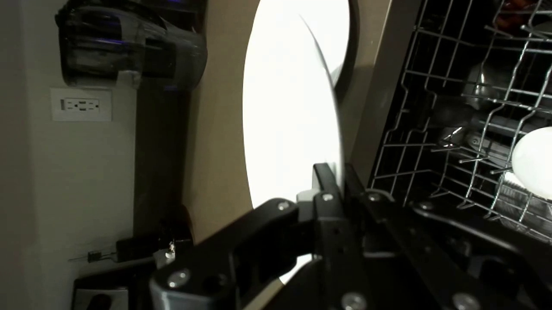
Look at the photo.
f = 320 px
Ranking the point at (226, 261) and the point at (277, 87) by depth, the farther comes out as the point at (277, 87).
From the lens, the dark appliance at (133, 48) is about 59.6 cm away.
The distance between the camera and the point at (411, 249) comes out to 9.0 cm.
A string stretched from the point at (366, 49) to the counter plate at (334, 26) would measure 4.3 cm.
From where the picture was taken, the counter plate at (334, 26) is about 31.8 cm away.
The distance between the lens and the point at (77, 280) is 86.6 cm.
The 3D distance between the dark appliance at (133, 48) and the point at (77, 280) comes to 66.8 cm.
